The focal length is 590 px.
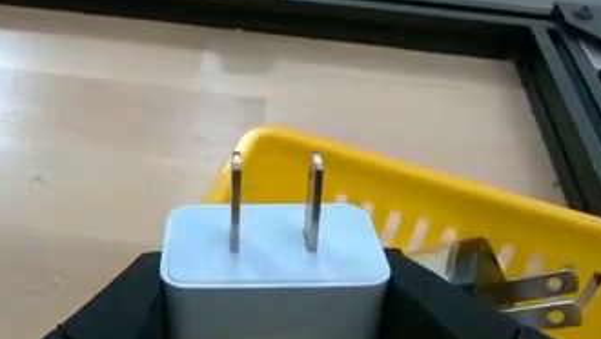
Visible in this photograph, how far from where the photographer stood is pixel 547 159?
25.1 centimetres

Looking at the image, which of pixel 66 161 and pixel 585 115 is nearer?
pixel 66 161

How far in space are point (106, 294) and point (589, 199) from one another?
7.49 inches

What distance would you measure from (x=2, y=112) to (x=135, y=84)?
5.6cm

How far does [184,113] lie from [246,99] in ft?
0.093

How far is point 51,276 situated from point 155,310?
11.2 centimetres

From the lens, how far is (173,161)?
0.222 meters

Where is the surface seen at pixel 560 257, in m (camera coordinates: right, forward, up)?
(0.060, 0.147, -0.021)

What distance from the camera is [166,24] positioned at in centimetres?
28.9

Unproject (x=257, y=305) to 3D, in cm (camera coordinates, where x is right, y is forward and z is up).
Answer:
(-0.7, 9.1, -2.1)

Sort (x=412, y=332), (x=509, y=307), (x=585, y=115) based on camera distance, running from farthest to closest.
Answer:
(x=585, y=115) > (x=509, y=307) > (x=412, y=332)

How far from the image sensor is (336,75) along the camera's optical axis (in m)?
0.276

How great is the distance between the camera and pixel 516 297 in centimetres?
14.0

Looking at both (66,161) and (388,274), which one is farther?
(66,161)

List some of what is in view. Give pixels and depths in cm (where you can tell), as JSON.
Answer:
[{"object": "white plug block", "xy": [275, 288], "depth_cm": 9.0}, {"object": "prongs", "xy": [314, 205]}]

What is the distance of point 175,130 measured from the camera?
0.235 m

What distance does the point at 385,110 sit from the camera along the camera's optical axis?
10.29 inches

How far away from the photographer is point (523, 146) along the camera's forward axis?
25.4 centimetres
